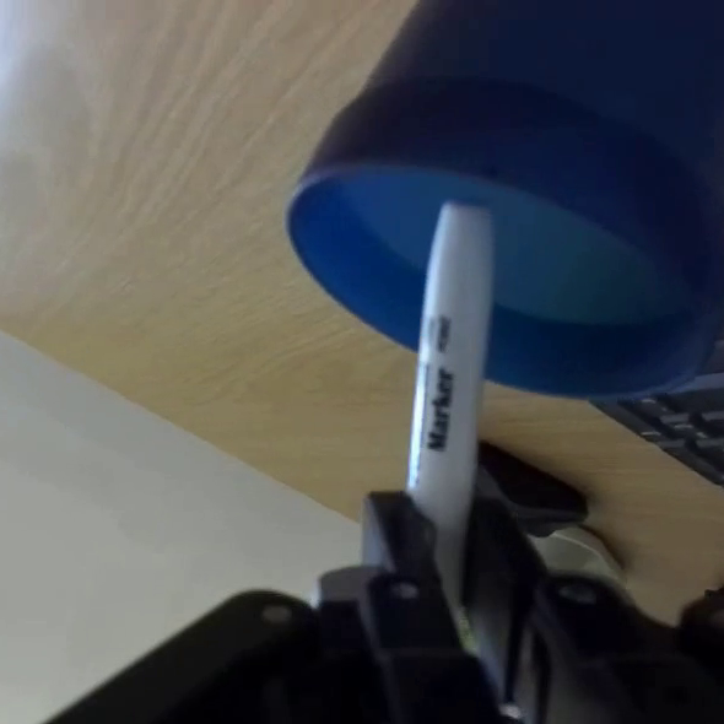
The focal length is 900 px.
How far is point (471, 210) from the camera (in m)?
0.146
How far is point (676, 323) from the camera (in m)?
0.162
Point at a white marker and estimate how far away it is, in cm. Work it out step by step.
Location: (452, 357)
Edges: (435, 540), (465, 205)
Size in the image = √((465 - 435)² + (540 - 205)²) = 336 px
Actual size ≈ 5.7 cm
Depth = focal length × actual size / size in the image = 900 × 5.7 / 336 = 15.3 cm
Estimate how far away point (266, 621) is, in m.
0.117
